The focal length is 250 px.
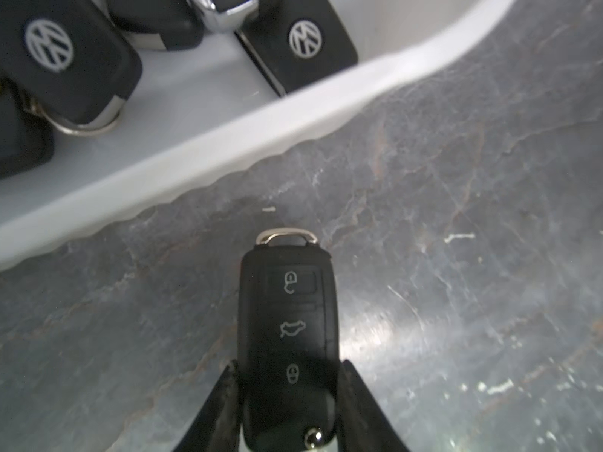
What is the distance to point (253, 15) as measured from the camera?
8.4cm

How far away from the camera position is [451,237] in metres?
0.123

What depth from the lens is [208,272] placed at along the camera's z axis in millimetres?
107

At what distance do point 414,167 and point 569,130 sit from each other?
0.082 metres

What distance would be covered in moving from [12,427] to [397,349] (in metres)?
0.168

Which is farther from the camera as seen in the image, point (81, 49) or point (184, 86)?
point (184, 86)

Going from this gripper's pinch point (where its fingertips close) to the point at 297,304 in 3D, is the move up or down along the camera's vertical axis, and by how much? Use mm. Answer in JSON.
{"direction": "up", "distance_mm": 26}

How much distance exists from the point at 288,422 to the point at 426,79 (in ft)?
0.465

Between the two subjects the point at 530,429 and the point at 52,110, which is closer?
the point at 52,110

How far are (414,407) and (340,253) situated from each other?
0.258 ft

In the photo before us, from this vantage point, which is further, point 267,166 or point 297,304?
point 267,166

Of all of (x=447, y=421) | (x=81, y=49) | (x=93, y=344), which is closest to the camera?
(x=81, y=49)

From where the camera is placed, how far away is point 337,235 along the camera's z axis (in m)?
0.115

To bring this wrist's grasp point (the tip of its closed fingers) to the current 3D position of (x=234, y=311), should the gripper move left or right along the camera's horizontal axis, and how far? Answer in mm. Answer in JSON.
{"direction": "left", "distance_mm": 25}

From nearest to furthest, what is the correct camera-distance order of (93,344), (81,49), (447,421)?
(81,49)
(93,344)
(447,421)

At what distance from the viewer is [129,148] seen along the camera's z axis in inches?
3.93

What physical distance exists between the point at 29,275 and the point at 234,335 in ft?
0.284

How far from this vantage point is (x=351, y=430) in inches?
2.78

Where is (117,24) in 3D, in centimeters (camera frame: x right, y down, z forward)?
(-6.6, -6.7, 8.6)

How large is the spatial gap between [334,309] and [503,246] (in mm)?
96

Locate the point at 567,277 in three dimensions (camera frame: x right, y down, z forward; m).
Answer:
(0.132, 0.024, 0.133)

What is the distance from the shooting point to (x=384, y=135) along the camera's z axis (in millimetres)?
117

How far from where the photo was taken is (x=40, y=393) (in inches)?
3.87

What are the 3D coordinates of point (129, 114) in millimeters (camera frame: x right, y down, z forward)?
(-70, -43, 99)

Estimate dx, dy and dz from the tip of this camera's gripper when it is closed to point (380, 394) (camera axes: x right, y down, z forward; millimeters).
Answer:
(42, 23, 25)

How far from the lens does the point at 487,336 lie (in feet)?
0.418

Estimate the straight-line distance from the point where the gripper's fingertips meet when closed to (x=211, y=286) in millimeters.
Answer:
45
